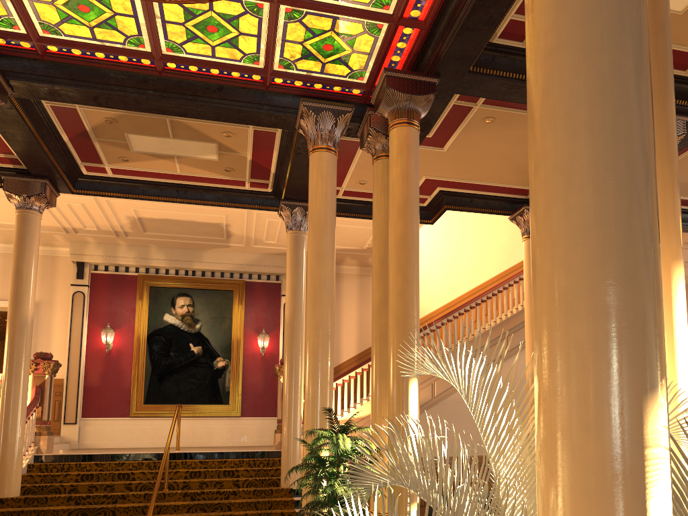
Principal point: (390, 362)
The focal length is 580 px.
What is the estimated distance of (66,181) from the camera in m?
9.47

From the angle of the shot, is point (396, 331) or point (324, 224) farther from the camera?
point (324, 224)

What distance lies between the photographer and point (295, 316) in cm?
1013

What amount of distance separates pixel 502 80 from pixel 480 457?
7.58m

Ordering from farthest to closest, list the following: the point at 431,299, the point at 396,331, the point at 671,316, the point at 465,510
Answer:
the point at 431,299
the point at 396,331
the point at 671,316
the point at 465,510

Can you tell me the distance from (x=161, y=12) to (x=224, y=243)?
799cm

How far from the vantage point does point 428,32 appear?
20.8 ft

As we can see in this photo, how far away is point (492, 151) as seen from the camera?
30.0 feet

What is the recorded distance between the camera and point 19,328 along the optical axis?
902cm

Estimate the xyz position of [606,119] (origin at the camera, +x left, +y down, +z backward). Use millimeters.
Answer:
(-565, -642, -1549)

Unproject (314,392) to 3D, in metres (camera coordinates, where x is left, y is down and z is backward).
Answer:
(0.89, 0.35, -6.90)

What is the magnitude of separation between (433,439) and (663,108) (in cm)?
975

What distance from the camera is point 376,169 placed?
24.6ft

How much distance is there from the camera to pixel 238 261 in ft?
47.6

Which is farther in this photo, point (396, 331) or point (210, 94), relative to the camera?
point (210, 94)

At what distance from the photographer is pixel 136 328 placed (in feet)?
46.0

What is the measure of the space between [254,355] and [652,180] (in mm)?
13778

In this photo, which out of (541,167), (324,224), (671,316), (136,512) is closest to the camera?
(541,167)

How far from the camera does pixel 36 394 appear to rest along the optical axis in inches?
394

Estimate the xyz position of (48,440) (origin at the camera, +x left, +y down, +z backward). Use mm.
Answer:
(5871, 1349, -10061)

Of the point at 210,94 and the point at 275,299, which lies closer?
the point at 210,94

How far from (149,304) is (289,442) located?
6.61m

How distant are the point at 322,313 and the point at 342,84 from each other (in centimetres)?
288
